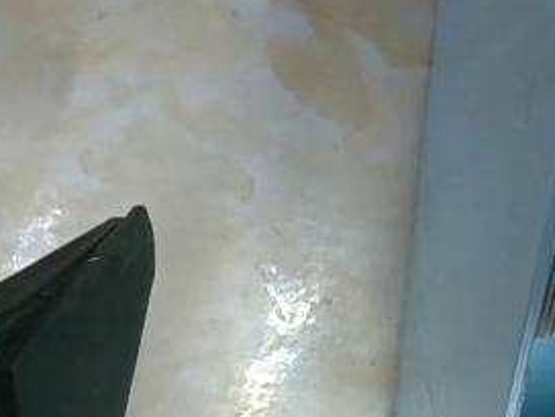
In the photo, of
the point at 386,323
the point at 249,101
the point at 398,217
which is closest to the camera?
the point at 249,101

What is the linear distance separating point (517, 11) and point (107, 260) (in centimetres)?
6.7

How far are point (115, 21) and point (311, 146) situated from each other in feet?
0.156

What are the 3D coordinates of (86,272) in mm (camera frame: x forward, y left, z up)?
(124, 25, -8)

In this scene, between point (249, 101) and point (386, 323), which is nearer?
point (249, 101)

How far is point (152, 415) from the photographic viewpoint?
0.767ft

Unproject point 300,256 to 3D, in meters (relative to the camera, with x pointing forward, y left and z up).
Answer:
(0.205, -0.006, -0.011)

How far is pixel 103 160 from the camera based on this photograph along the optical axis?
0.595ft

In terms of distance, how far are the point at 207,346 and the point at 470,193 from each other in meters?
0.095

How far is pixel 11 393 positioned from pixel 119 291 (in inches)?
1.44

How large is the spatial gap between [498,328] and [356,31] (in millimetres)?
66

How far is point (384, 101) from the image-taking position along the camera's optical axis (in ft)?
0.589

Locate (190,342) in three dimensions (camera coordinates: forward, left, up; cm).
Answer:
(21.8, 2.0, -3.1)

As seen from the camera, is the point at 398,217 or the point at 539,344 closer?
the point at 398,217

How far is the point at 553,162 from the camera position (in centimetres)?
10.3

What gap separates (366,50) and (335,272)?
60 mm

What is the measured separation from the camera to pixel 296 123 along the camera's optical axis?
0.181 metres

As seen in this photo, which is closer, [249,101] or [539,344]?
[249,101]

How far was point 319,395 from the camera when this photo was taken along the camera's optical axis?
237 millimetres

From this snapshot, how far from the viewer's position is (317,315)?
218mm

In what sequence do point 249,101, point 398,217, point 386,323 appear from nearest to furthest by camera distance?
point 249,101 < point 398,217 < point 386,323

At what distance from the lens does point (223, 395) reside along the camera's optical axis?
0.762ft

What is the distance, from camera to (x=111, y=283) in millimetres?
134
